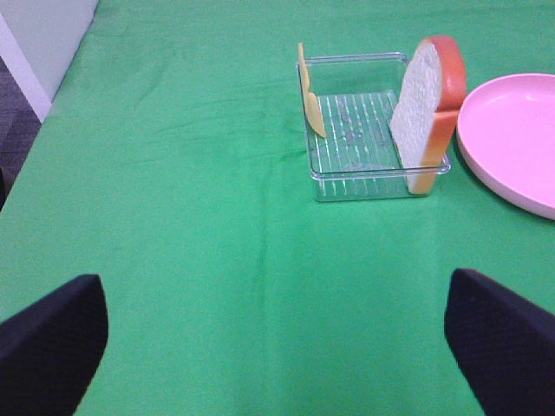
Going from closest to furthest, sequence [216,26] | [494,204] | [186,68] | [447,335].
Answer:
1. [447,335]
2. [494,204]
3. [186,68]
4. [216,26]

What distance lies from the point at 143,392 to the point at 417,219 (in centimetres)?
29.0

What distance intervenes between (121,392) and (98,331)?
263mm

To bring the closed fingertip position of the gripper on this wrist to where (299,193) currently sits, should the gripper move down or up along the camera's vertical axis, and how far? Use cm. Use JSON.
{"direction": "up", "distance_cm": 2.7}

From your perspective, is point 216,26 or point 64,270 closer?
point 64,270

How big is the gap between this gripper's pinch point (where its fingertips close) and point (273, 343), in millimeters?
254

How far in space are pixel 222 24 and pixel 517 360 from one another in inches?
26.14

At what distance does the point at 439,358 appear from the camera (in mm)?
344

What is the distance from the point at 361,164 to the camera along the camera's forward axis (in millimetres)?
476

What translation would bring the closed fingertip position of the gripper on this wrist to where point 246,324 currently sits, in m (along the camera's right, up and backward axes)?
(-0.025, -0.084, -0.245)

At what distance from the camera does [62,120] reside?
0.541 metres

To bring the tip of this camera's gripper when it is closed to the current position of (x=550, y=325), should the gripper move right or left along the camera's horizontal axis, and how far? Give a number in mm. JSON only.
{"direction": "right", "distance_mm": 56}

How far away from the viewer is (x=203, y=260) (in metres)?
0.407

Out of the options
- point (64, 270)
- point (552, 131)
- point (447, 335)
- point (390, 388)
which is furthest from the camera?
point (552, 131)

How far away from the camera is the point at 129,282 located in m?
0.396

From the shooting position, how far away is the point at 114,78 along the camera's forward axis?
0.592 meters

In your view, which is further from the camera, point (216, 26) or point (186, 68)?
point (216, 26)

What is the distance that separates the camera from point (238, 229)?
429 mm

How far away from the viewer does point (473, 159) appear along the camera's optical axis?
44.4 centimetres

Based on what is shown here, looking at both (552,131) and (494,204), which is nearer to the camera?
(494,204)

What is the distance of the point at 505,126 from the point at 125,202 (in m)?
0.436

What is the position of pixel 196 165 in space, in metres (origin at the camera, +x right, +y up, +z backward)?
(-0.090, 0.026, -0.485)

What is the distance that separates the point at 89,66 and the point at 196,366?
459 mm

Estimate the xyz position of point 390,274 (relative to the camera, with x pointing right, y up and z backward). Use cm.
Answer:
(10.5, -7.8, -39.1)

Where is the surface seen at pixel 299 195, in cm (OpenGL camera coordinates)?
(2.5, -0.7, -45.3)

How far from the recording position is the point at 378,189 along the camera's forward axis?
1.472 ft

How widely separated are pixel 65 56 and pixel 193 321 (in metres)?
0.441
